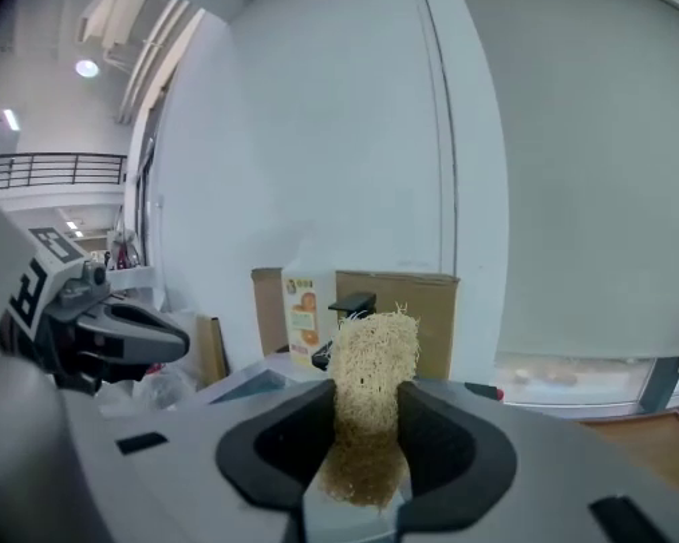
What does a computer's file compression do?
It makes files smaller so they take up less storage space.
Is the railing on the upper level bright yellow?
No, the railing on the upper level is dark.
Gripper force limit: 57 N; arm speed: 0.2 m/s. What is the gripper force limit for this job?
The gripper force limit is 57 N.
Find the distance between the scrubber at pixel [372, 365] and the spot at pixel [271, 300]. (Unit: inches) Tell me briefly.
Somewhere around 22.7 inches.
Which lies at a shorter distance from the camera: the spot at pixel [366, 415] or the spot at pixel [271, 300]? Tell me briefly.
The spot at pixel [366, 415] is closer to the camera.
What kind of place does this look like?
A large indoor room with white walls
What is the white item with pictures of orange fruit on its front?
It looks like a juice carton.
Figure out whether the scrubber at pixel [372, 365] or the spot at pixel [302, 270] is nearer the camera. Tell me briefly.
The scrubber at pixel [372, 365], it seems.
